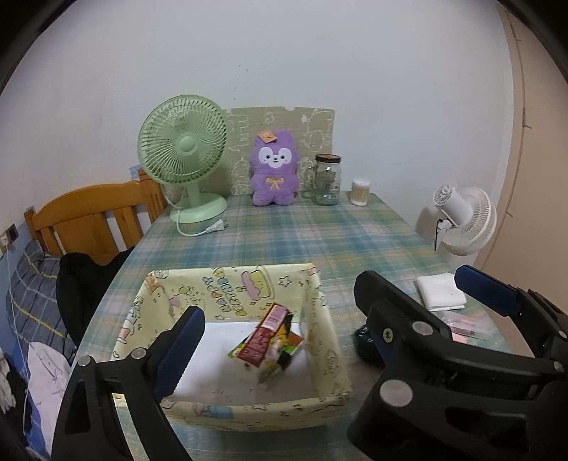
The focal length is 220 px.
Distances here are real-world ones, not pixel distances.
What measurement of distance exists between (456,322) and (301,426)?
26.2cm

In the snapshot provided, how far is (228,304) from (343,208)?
0.462 metres

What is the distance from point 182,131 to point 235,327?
1.332 feet

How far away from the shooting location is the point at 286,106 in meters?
0.557

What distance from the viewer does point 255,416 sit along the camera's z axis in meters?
0.111

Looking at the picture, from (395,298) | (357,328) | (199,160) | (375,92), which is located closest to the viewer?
(395,298)

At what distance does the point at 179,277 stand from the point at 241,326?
103mm

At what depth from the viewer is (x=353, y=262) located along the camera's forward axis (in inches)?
15.86

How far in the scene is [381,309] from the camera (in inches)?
2.82

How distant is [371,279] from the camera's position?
0.285 ft

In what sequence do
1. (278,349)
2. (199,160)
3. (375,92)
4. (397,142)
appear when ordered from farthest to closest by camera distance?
1. (397,142)
2. (375,92)
3. (199,160)
4. (278,349)

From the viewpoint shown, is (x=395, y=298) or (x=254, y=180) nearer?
(x=395, y=298)

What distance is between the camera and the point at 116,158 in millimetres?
540

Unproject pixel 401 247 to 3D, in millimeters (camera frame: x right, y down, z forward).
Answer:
(259, -1, 445)

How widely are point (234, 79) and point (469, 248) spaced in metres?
0.965

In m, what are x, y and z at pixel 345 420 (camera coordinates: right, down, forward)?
(0.064, 0.186, 0.174)

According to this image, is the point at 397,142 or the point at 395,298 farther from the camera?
the point at 397,142

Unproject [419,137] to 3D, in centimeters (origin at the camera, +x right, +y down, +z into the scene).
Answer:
(50.3, -41.7, 63.3)

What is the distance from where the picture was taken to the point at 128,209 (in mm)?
628

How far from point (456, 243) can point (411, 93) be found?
0.575 m

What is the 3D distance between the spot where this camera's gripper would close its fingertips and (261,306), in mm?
136

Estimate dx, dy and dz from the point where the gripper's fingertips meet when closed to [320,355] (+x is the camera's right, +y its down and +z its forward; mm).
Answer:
(32, 65, 52)

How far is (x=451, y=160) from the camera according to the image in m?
0.687

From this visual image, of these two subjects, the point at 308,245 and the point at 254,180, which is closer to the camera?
the point at 308,245

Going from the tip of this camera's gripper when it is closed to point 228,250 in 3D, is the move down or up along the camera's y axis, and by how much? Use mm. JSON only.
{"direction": "up", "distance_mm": 29}

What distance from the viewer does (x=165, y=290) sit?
0.236m

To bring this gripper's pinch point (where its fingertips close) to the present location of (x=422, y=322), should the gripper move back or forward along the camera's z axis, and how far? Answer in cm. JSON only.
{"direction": "back", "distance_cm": 7.4}
